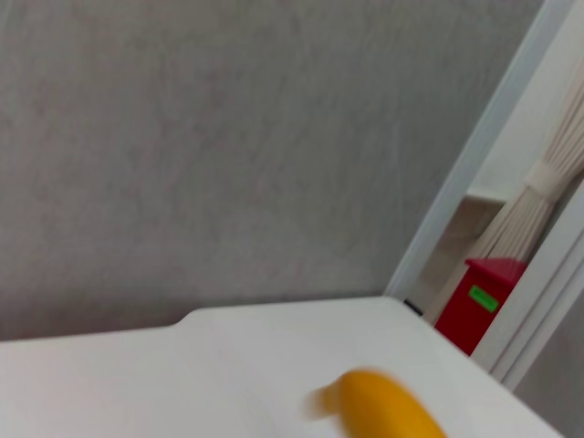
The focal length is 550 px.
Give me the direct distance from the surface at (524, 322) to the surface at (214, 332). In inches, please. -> About 52.0 in.
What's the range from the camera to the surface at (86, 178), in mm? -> About 457 mm.
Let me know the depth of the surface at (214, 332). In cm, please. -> About 57.6 cm.
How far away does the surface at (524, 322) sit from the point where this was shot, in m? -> About 1.635 m.
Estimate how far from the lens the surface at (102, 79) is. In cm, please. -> About 42.2 cm.
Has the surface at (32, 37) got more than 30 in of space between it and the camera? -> No.
